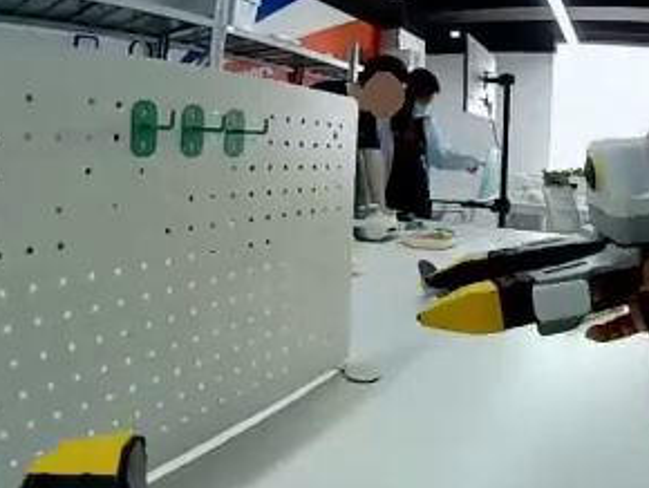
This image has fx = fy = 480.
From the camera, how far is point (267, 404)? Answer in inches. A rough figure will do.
Maybe 21 inches.
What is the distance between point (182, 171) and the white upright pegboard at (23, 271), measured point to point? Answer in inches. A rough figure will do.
That's roughly 6 inches.
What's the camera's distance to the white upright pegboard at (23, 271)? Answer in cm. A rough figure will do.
Roughly 28 centimetres from the viewpoint.
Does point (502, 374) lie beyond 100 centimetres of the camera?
No
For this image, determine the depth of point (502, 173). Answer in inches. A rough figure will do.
Close to 87 inches.
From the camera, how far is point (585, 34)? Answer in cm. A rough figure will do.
I'd estimate 472 centimetres.
